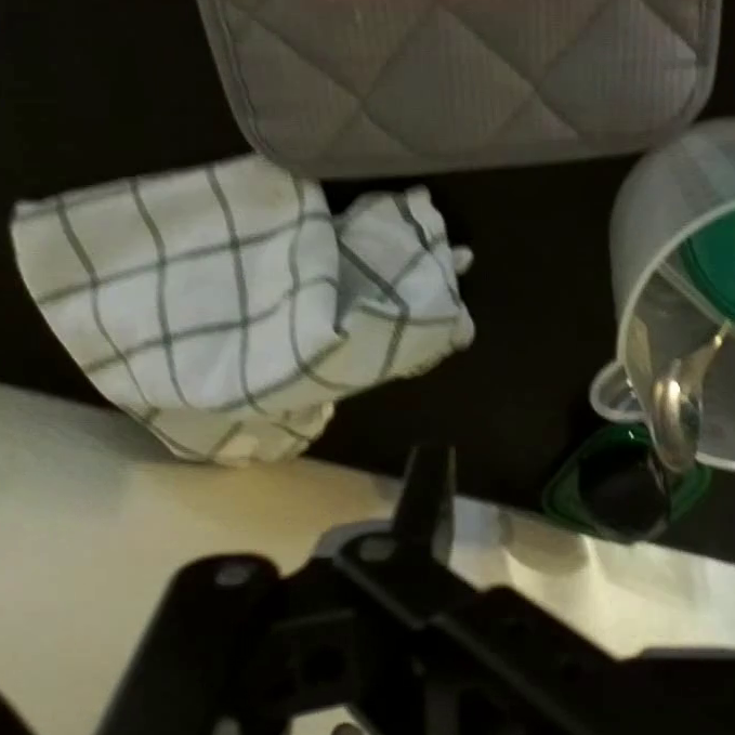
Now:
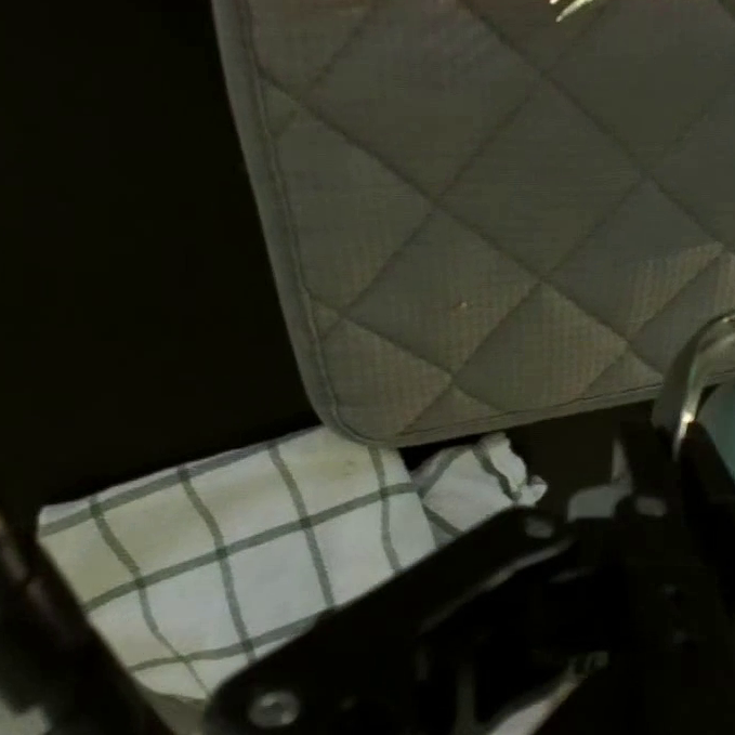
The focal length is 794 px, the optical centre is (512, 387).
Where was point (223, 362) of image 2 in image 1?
[163, 70]
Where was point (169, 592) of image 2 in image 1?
[114, 291]
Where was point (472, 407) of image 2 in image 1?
[382, 140]
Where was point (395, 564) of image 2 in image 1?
[296, 281]
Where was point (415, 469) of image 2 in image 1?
[340, 210]
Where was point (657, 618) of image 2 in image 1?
on the gripper
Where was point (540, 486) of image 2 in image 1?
[465, 253]
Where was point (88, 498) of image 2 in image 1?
[55, 197]
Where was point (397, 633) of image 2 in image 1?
on the gripper
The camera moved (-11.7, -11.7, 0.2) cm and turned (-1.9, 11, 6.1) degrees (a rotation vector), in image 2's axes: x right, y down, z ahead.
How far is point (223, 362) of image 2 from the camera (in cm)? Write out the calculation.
Match in image 1: (163, 70)
Lens distortion: small
With the camera's turn undone = (163, 70) rotated by (1.9, -11, -6.1) degrees = (-85, 52)
Shift in y = 52 - 362 = -310 px
Pixels from centre = 52 - 387 = -335 px
Depth = (focal length * move down - pixels from centre * move ahead) / shift = (794 * (-11.7) - (-335) * 0.2) / (-310) = (-9289.8 - (-67)) / (-310) = -9222.8 / (-310) = 29.8 cm
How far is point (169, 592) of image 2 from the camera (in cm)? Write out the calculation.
Match in image 1: (114, 291)
Lens distortion: small
With the camera's turn undone = (114, 291) rotated by (1.9, -11, -6.1) degrees = (-113, 307)
Shift in y = 307 - 592 = -285 px
Pixels from centre = 307 - 387 = -80 px
Depth = (focal length * move down - pixels from centre * move ahead) / shift = (794 * (-11.7) - (-80) * 0.2) / (-285) = (-9289.8 - (-16)) / (-285) = -9273.8 / (-285) = 32.5 cm
